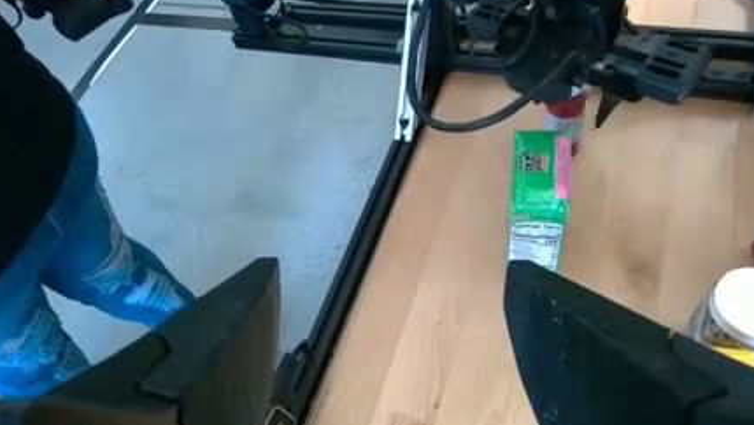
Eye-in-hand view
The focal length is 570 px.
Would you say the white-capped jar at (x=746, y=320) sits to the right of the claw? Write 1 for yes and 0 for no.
1

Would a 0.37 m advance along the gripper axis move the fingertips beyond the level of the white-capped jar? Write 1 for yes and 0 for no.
1

